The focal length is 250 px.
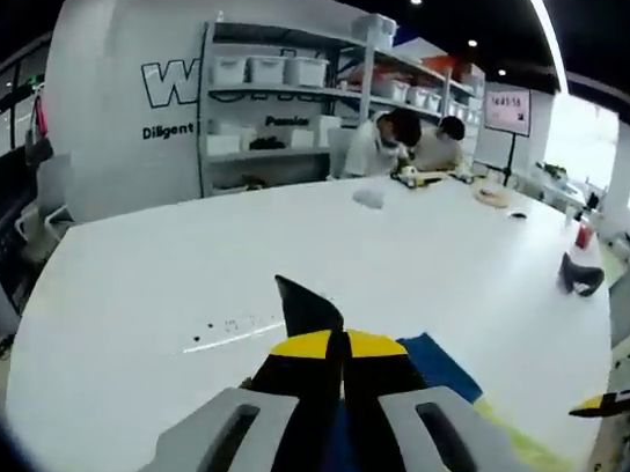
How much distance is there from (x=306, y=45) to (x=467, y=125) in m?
3.089

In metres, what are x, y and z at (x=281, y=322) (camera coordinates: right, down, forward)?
(-0.052, 0.134, 0.363)

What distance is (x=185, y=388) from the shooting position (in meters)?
0.239

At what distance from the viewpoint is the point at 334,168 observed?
1.620 m

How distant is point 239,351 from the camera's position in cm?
30.7

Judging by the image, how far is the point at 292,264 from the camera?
19.75 inches

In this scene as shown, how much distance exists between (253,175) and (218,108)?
784 millimetres

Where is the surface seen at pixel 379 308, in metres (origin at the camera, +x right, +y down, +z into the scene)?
(0.108, 0.125, 0.397)

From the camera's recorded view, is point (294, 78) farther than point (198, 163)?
No

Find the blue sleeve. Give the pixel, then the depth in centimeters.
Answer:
(442, 368), 26.9 centimeters

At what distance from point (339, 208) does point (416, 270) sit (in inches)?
13.74

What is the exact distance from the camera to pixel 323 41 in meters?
1.834

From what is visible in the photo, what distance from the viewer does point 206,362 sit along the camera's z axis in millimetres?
281

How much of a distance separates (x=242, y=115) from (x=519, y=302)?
2.539 m

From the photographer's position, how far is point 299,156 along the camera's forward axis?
8.479ft

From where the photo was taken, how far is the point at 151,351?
27.5 centimetres

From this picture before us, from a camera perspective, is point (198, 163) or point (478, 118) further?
point (478, 118)

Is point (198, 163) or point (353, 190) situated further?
point (198, 163)
